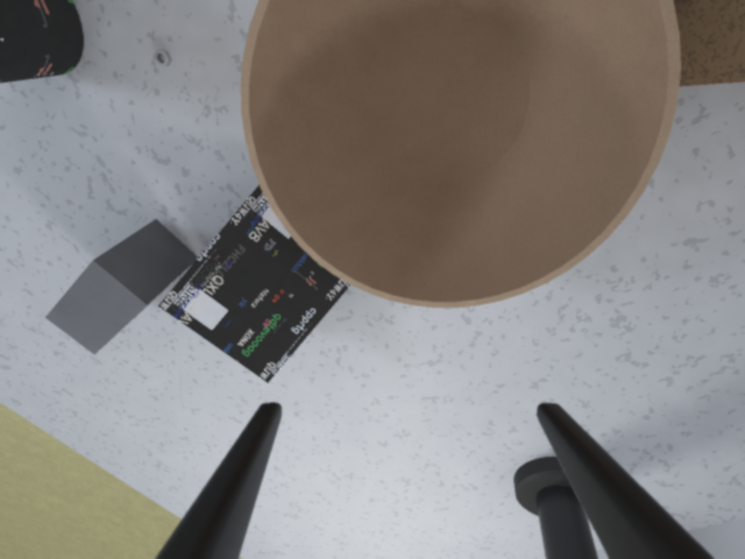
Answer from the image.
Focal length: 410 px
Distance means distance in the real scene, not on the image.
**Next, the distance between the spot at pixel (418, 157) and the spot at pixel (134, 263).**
24 cm

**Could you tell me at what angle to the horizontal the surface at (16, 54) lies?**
90 deg

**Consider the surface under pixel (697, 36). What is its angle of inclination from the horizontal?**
59 deg

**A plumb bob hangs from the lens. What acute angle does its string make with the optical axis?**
33 deg

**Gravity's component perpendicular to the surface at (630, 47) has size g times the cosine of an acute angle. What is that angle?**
77 deg

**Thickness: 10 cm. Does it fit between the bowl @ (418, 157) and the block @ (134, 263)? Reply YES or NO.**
YES

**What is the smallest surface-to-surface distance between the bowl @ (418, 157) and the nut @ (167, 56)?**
11 cm

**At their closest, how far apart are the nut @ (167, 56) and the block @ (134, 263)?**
13 cm

